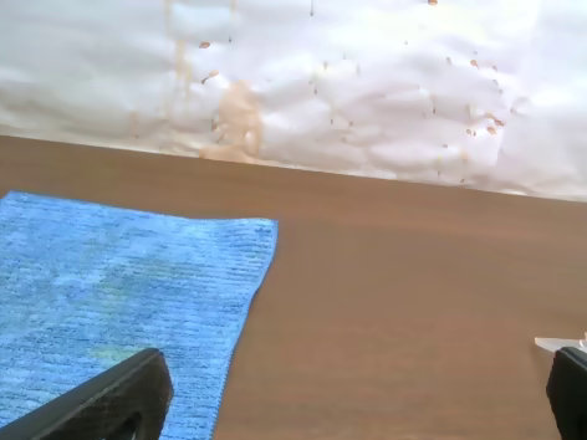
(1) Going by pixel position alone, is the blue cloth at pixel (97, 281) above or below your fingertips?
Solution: above
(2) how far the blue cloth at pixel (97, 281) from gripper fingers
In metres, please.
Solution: 0.330 m
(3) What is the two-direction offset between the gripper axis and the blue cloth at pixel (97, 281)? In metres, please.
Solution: left: 0.230 m; down: 0.123 m
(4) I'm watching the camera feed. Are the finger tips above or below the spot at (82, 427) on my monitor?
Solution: above
